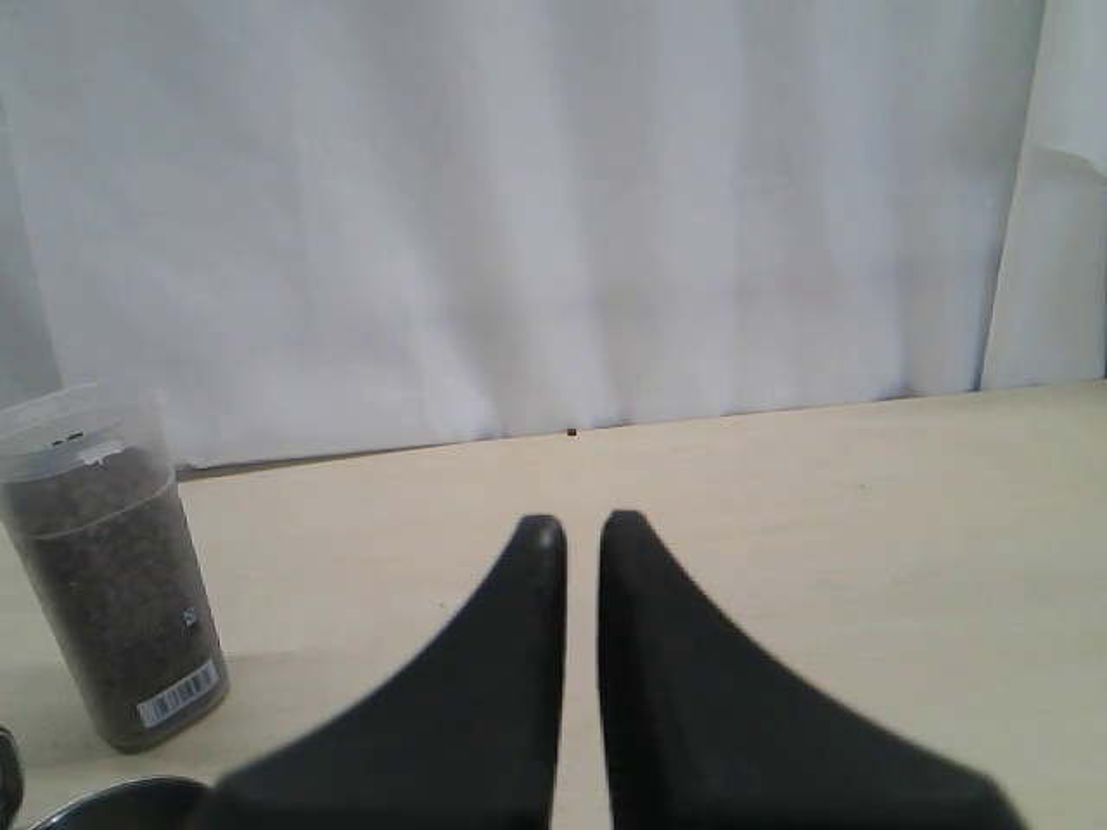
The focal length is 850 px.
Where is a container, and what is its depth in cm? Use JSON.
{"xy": [90, 502], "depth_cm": 38.0}
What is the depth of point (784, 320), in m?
0.710
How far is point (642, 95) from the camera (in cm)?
63.3
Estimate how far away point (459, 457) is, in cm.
71.2
